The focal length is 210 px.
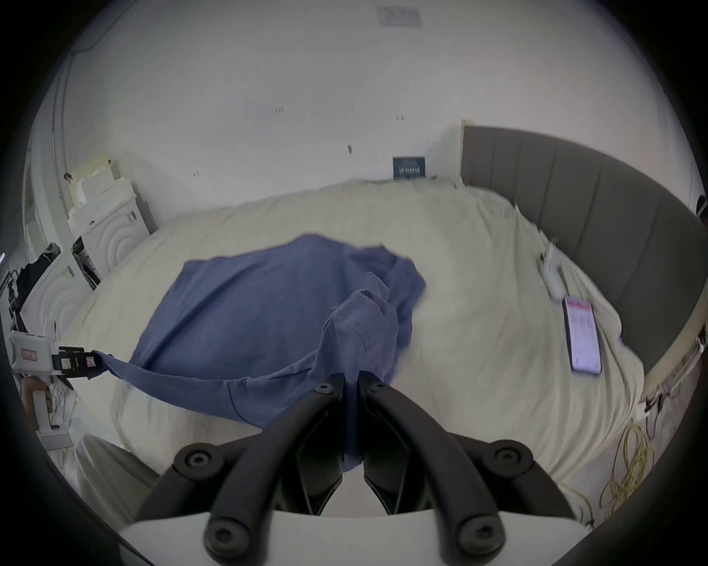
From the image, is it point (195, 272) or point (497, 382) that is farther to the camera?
point (195, 272)

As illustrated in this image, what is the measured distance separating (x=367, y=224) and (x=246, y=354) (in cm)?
42.5

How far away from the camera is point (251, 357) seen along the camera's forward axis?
0.895 feet

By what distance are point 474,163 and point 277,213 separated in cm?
85.8

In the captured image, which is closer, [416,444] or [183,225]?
[416,444]

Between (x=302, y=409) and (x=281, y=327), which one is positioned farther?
(x=281, y=327)

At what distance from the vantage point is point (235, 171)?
982 millimetres

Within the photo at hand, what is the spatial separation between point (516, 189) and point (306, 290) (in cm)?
69.0

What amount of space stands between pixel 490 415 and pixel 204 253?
0.78m

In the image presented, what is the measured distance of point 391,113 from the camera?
81.1 cm

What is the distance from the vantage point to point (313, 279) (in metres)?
0.38

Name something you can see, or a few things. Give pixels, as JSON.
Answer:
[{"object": "phone", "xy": [581, 341]}]

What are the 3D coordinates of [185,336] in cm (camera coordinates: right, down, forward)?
(-32.3, 10.2, 30.7)

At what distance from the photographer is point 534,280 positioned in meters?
0.32

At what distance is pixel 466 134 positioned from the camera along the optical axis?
0.74 m

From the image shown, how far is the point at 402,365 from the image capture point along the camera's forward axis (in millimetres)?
258

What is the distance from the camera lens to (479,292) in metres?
0.33

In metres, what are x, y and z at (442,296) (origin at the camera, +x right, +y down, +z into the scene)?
(0.150, 0.021, 0.336)
